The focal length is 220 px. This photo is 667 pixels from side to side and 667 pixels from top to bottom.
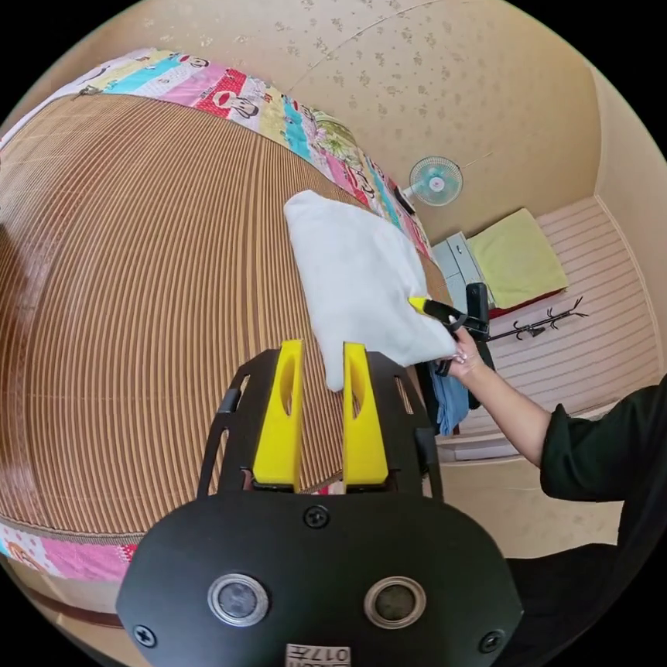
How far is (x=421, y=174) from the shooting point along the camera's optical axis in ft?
3.946

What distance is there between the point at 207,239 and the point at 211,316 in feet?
0.405

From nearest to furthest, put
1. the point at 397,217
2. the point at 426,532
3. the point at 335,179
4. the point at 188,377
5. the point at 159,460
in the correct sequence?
1. the point at 426,532
2. the point at 159,460
3. the point at 188,377
4. the point at 335,179
5. the point at 397,217

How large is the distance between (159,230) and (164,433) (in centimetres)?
25.4

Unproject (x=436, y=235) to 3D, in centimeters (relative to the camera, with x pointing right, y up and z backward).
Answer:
(118.2, 112.9, -221.1)

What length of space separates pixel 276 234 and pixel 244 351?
0.770 feet

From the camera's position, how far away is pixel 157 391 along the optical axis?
0.550 ft

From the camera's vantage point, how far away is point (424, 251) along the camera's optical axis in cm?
126.4

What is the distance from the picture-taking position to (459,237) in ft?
6.943

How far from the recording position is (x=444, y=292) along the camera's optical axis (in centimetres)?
122.6

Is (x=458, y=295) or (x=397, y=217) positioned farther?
(x=458, y=295)

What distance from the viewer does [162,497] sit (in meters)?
0.128

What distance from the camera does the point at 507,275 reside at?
6.116 feet

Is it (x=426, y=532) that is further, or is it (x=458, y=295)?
(x=458, y=295)

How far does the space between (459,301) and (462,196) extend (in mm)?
1063

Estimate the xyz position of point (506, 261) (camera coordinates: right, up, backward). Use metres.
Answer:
(1.876, 0.811, -1.868)

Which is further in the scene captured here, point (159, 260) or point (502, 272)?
point (502, 272)

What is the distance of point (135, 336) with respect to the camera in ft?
0.549

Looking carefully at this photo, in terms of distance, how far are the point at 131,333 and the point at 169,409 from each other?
8.9 centimetres

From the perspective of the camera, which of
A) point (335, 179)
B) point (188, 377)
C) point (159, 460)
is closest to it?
point (159, 460)

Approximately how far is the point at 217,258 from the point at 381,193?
115.1 centimetres

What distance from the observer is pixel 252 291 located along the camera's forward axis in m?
0.295

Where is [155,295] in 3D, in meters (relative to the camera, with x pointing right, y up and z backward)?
(-0.202, 0.046, -0.196)
